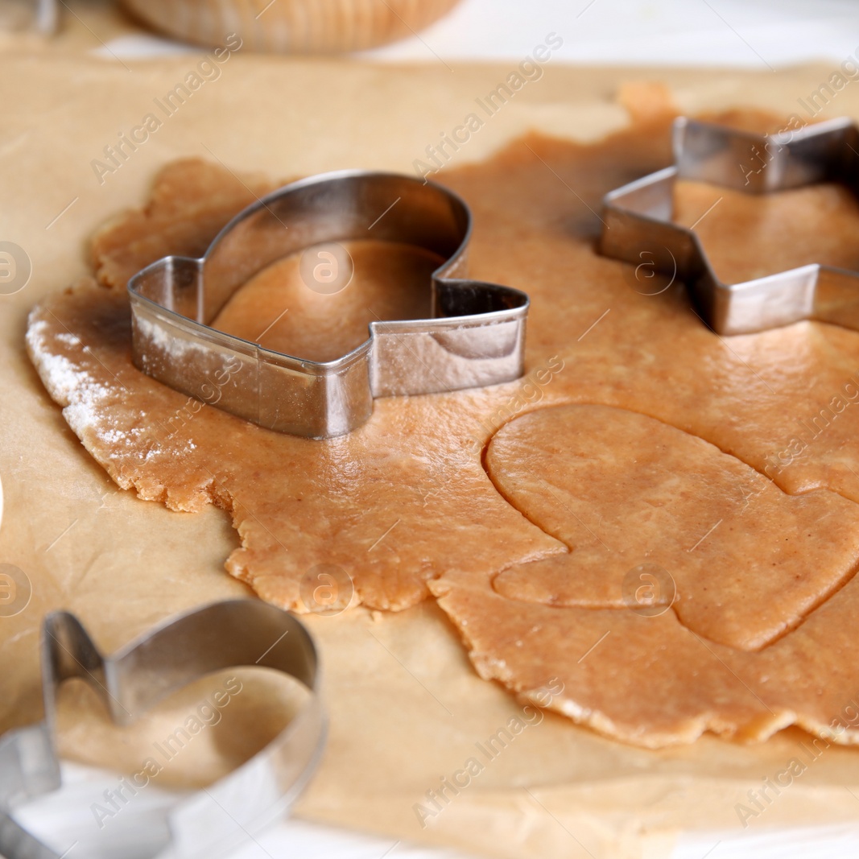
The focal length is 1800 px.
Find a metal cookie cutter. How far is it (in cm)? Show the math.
Position in the image: (376, 363)
Edge pixels: (137, 328), (523, 294)
Size in the image = sqrt((523 - 137)^2 + (328 - 294)^2) = 387 px
Physical size: about 6.8 cm
Distance from the camera = focal length * physical size / size in the image = 1800 * 6.8 / 387 = 31.6 cm
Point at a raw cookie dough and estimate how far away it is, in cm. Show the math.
Position in the image: (670, 526)
Edge pixels: (488, 468), (844, 580)
Size in the image = sqrt((844 - 488)^2 + (580 - 468)^2) = 373 px
Physical size: about 6.0 cm
Distance from the camera = focal length * physical size / size in the image = 1800 * 6.0 / 373 = 29.0 cm
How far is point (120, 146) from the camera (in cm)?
37.8
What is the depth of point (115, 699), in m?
0.26
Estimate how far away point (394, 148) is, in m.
0.39
